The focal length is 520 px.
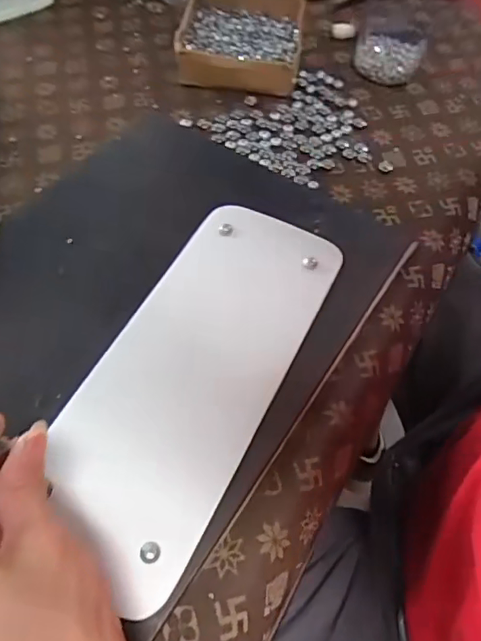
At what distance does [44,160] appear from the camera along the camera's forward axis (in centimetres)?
48.9

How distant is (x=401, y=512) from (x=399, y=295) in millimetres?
195

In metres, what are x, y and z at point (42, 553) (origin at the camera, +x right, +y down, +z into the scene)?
(-0.086, 0.102, 0.241)

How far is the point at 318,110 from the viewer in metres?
0.53

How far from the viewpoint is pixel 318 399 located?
0.38 meters

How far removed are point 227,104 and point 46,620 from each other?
0.47 m

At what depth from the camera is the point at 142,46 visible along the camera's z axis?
57.8 cm

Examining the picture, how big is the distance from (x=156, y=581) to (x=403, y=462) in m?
0.27

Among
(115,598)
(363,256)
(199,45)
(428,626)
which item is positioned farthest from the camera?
(199,45)

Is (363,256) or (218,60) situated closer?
(363,256)

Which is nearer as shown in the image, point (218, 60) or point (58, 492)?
point (58, 492)

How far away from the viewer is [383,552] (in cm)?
44.1

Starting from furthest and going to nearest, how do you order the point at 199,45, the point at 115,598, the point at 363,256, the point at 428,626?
the point at 199,45 → the point at 363,256 → the point at 428,626 → the point at 115,598

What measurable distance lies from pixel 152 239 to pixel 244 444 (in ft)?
0.61

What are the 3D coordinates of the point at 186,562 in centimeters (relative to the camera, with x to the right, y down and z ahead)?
(-3.1, 14.1, 31.6)

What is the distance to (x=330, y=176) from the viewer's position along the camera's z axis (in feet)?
1.59

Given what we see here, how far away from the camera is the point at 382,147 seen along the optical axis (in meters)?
0.51

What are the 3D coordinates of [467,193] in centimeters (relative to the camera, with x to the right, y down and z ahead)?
(21.7, -12.2, 48.3)

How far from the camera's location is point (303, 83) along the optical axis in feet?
1.79

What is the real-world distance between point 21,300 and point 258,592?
26.7 cm

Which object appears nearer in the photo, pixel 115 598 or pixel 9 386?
pixel 115 598

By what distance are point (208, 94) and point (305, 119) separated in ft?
0.34

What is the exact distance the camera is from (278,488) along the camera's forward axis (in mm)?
347
